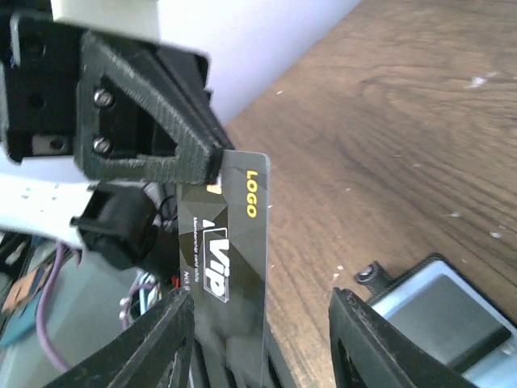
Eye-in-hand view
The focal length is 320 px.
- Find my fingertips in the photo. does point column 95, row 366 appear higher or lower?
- In the photo, point column 95, row 366 appears lower than the fingertips.
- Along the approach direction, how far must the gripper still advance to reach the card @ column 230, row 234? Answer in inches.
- That'd be 0.9 in.
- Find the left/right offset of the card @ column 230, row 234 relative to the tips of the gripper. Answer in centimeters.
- From here, 1.1 cm left.
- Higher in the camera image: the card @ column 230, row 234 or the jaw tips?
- The card @ column 230, row 234 is higher in the camera image.
